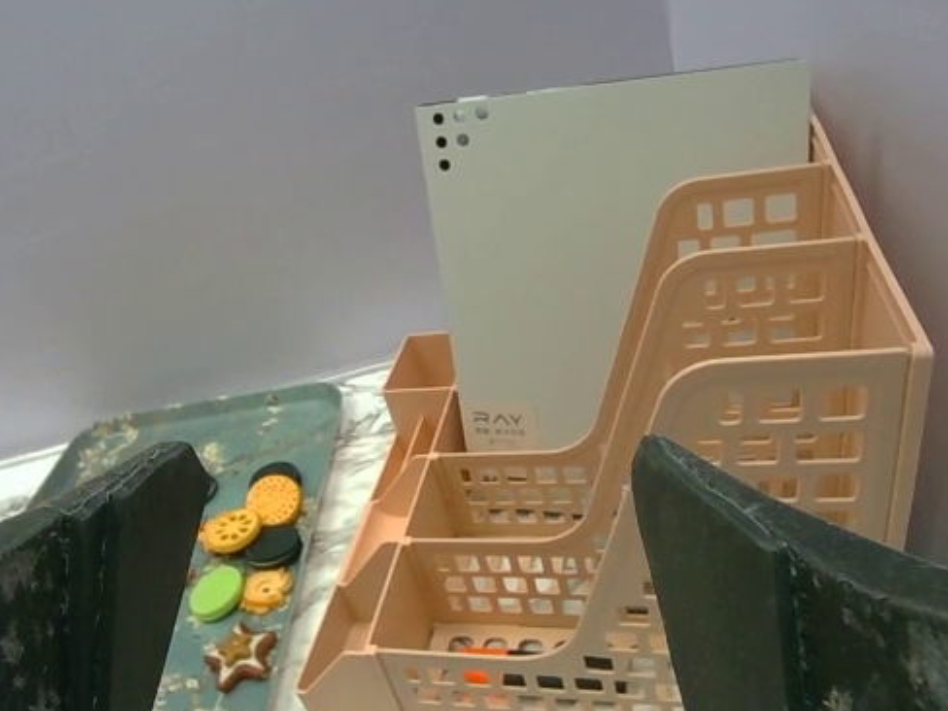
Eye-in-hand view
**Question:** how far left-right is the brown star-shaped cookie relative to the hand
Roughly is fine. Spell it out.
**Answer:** thirteen centimetres left

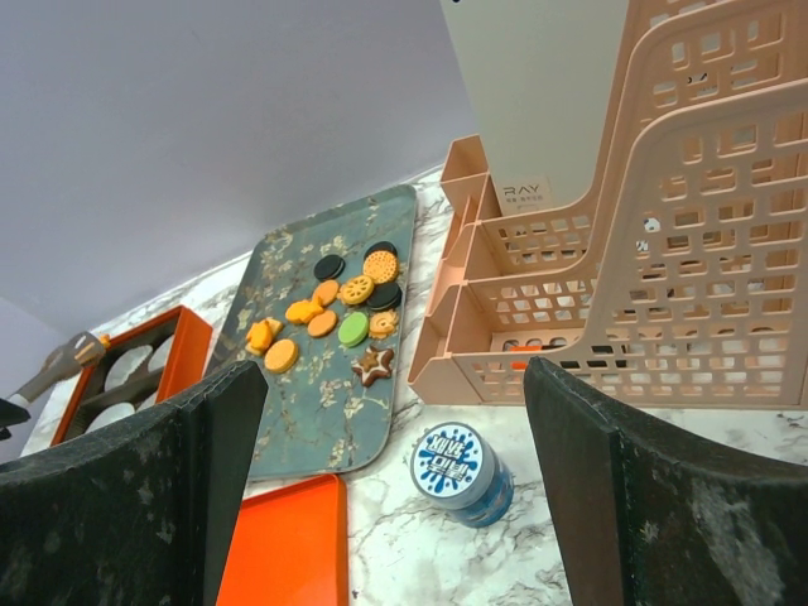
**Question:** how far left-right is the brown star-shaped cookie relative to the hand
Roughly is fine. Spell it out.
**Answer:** three centimetres left

